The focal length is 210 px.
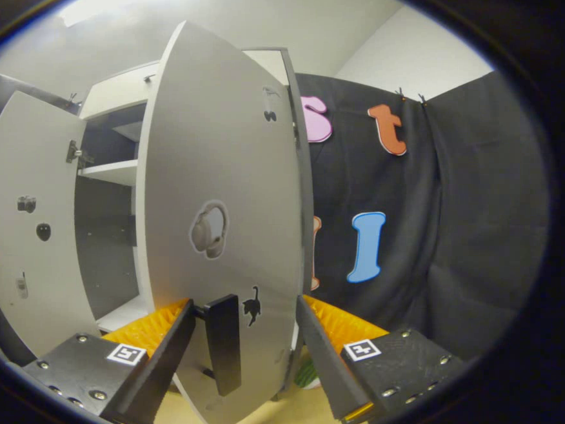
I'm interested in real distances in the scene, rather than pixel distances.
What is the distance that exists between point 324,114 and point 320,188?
0.332 meters

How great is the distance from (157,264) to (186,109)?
0.144m

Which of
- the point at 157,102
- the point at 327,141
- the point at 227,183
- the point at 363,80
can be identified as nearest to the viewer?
the point at 157,102

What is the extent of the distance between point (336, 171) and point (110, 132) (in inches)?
29.34

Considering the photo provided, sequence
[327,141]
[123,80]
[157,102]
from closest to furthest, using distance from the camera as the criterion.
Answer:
[157,102] < [123,80] < [327,141]

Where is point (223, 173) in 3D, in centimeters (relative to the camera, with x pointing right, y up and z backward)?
(-5.4, 4.1, -18.3)

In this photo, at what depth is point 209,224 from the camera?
0.544ft

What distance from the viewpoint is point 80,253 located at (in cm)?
28.2

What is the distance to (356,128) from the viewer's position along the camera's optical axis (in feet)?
2.395

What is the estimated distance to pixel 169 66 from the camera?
0.118m

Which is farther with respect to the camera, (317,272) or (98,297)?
(317,272)

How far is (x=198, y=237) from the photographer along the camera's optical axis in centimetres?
15.5

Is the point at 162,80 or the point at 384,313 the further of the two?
the point at 384,313

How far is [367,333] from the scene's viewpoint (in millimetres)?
88

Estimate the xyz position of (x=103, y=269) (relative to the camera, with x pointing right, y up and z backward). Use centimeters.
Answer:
(-45.3, -17.4, -36.5)

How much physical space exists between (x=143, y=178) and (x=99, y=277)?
1.570 ft

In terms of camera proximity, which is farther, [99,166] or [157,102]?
[99,166]

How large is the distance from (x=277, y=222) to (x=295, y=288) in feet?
0.487

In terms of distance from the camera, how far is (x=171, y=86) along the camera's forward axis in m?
0.123

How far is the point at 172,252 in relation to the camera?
130 mm

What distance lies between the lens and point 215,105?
17.2 cm

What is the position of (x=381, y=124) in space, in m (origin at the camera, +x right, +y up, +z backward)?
(0.443, 0.414, -0.742)

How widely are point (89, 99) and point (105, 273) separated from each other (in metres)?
0.527
